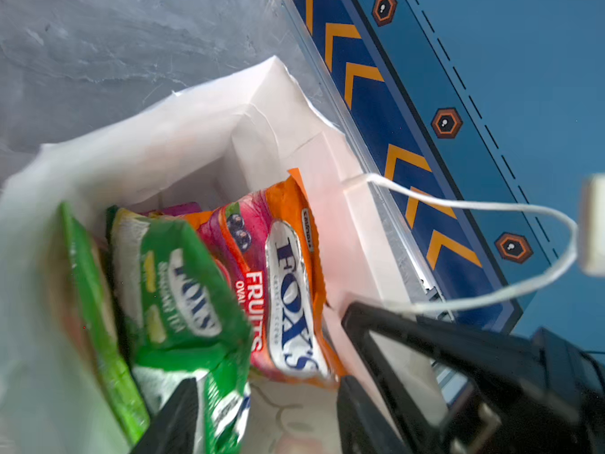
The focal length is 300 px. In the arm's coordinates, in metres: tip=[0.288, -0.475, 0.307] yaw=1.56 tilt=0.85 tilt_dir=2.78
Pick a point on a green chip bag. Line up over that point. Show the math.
Green chip bag: at (188, 329)
Going straight down, the gripper lands at: (226, 374)
Gap right in the picture ~ -0.017 m
Gap up in the picture ~ 0.019 m
Picture right, in the arm's axes = (cos(yaw), sin(yaw)) = (cos(1.56), sin(1.56)) = (0.011, 1.000)
Picture up, in the arm's axes = (-sin(yaw), cos(yaw)) = (-1.000, 0.011)
Move = gap right * picture right + gap up * picture up = -0.017 * (0.011, 1.000) + 0.019 * (-1.000, 0.011) = (-0.019, -0.017) m
Target = tip + move = (0.288, -0.475) + (-0.019, -0.017) = (0.269, -0.492) m
Length of the move = sqrt((-0.019)**2 + (-0.017)**2) = 0.025 m
Lined up before the move (within 0.02 m)? 0.025 >= 0.02, so no
